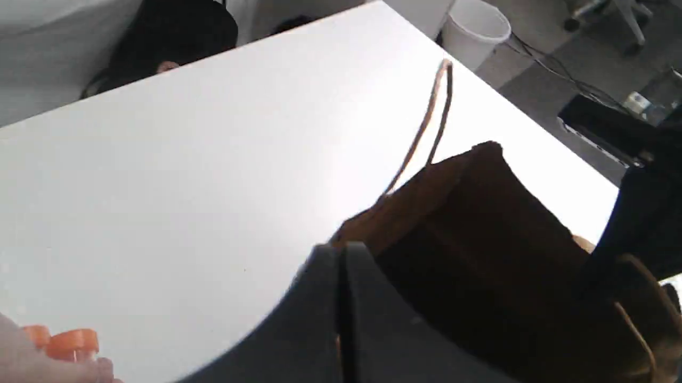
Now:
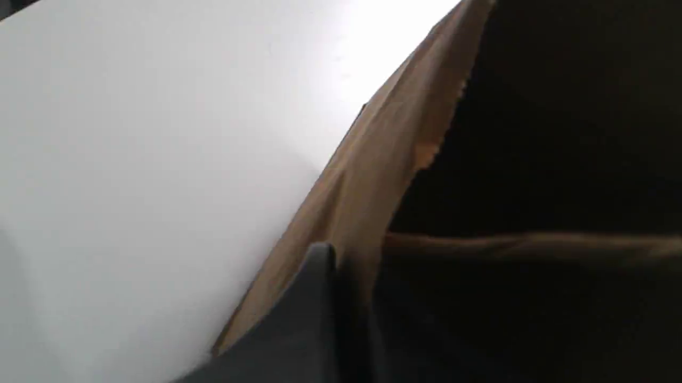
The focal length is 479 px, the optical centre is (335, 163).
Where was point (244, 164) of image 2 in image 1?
[254, 190]
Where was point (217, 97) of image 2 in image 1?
[243, 147]
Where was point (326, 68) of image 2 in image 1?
[324, 139]
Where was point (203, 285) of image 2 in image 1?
[210, 262]
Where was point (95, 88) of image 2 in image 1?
[163, 132]
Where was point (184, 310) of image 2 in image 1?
[193, 275]
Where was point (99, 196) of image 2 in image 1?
[152, 195]
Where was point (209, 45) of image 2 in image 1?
[243, 116]
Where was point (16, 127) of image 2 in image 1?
[109, 148]
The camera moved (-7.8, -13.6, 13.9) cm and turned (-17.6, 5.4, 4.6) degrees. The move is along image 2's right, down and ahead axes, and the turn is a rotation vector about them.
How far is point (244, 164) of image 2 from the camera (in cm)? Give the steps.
Same point in image 1: (254, 190)
Lens distortion: small
Corrected for the turn = (254, 190) rotated by (17.6, -5.4, -4.6) degrees = (200, 48)
Disparity in y = 48 - 164 = -116 px
Pixels from centre = 48 - 163 = -115 px
Depth = (focal length * move down - pixels from centre * move ahead) / disparity = (479 * (-13.6) - (-115) * 13.9) / (-116) = (-6514.4 - (-1598.5)) / (-116) = -4915.9 / (-116) = 42.4 cm
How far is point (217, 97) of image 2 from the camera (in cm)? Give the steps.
Same point in image 1: (243, 147)
Lens distortion: small
Corrected for the turn = (243, 147) rotated by (17.6, -5.4, -4.6) degrees = (181, 1)
Disparity in y = 1 - 97 = -96 px
Pixels from centre = 1 - 163 = -162 px
Depth = (focal length * move down - pixels from centre * move ahead) / disparity = (479 * (-13.6) - (-162) * 13.9) / (-96) = (-6514.4 - (-2251.8)) / (-96) = -4262.6 / (-96) = 44.4 cm
